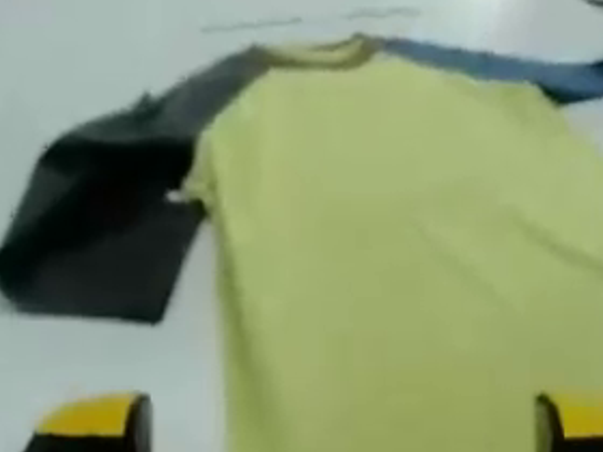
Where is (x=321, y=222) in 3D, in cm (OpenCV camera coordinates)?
(1.2, -0.2, 27.3)

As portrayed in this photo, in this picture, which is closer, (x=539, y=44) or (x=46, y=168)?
(x=46, y=168)

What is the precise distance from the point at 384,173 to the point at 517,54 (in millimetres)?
303

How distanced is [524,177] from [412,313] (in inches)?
6.02

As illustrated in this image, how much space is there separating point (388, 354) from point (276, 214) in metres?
0.109

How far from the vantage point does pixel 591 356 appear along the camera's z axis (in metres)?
0.207

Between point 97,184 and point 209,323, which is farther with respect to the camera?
point 97,184

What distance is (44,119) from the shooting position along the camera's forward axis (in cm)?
35.8

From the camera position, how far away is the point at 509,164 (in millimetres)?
314

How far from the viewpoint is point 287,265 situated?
0.250 m

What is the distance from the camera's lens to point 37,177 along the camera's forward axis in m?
0.278

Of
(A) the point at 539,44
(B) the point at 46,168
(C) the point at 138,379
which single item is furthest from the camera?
(A) the point at 539,44

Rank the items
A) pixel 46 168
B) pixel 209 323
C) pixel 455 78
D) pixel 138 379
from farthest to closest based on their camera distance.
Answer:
pixel 455 78 > pixel 46 168 > pixel 209 323 > pixel 138 379

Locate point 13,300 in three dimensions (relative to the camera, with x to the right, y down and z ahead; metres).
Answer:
(-0.169, 0.044, 0.229)

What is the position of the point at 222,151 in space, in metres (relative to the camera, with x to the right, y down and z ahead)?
(-0.055, -0.051, 0.314)

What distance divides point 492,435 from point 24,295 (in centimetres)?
25.7

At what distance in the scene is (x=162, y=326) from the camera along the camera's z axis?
0.225 m

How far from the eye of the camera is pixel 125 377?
8.04 inches

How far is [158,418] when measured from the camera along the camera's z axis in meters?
0.191

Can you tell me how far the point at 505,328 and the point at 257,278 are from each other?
135mm

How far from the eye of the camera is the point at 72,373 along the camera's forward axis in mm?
204

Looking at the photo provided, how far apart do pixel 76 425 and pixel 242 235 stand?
0.180 m

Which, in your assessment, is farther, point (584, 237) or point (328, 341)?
point (584, 237)
